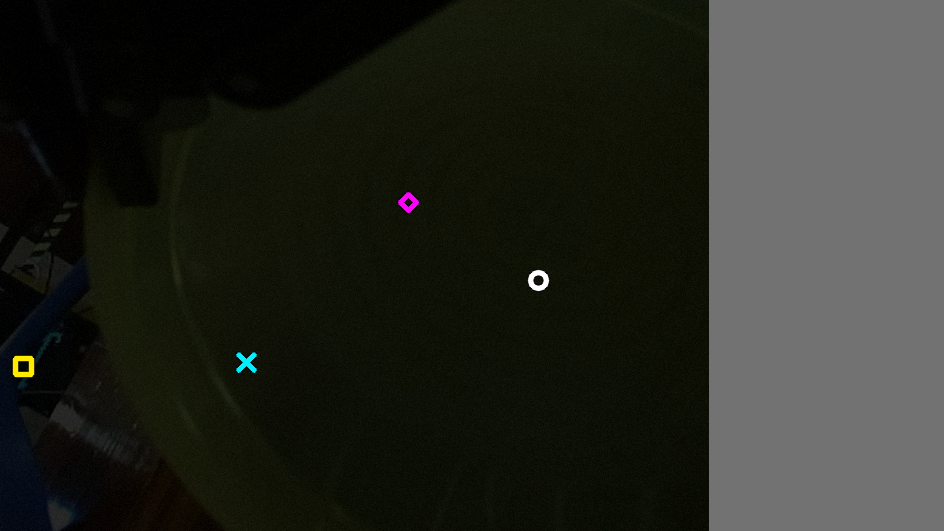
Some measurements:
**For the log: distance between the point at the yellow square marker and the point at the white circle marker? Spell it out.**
Two hundred thirty-five millimetres

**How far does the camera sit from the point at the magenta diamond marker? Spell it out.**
Two hundred nine millimetres

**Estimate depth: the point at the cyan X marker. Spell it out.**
One hundred seventy-five millimetres

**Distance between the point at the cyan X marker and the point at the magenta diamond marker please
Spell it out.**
Fifty-nine millimetres

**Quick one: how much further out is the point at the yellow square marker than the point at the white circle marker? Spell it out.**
One hundred fifty millimetres

